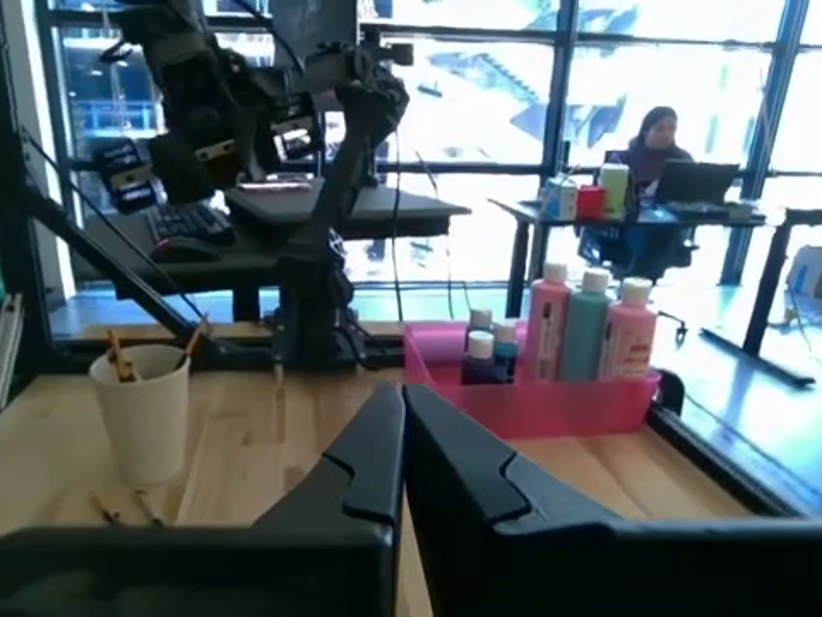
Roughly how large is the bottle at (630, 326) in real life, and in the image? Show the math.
True size ≈ 10.6 cm
Edges: (622, 379), (638, 277)
Size in the image = sqrt((638 - 622)^2 + (379 - 277)^2) = 103 px
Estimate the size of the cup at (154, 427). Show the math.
True size ≈ 12.7 cm
Edges: (133, 346), (169, 480)
Size in the image = sqrt((169 - 133)^2 + (480 - 346)^2) = 139 px
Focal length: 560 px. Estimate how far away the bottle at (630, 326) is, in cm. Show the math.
Depth = focal length * true size / size in the image = 560 * 10.6 / 103 = 57.6 cm
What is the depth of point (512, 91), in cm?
351.9
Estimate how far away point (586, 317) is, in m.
0.61
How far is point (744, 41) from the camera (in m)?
3.47
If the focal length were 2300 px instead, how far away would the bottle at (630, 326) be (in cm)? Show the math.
Depth = focal length * true size / size in the image = 2300 * 10.6 / 103 = 236.7 cm
